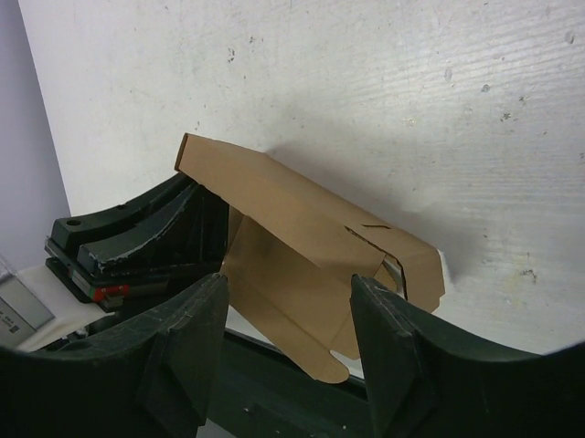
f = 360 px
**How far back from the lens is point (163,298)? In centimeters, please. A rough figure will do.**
23

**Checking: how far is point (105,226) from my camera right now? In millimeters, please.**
219

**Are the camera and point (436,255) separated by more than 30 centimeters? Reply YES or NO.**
NO

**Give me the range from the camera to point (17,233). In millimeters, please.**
616

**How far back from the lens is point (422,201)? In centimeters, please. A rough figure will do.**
22

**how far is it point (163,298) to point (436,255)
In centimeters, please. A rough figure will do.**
17

